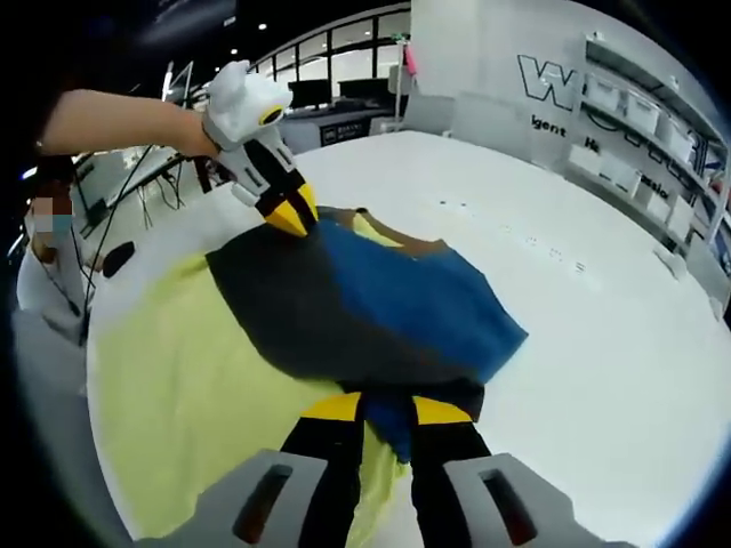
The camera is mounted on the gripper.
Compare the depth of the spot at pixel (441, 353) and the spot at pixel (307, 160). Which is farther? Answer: the spot at pixel (307, 160)
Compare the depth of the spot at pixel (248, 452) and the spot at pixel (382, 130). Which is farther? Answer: the spot at pixel (382, 130)
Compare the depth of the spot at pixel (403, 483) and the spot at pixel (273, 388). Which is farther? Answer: the spot at pixel (273, 388)
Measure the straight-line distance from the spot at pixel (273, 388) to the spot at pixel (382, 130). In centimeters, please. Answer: 222.6 centimetres
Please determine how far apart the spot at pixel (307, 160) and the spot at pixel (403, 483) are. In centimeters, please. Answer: 64.9 centimetres
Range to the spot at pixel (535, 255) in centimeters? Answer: 26.3 centimetres
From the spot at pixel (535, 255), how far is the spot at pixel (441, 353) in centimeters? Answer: 20.5 centimetres
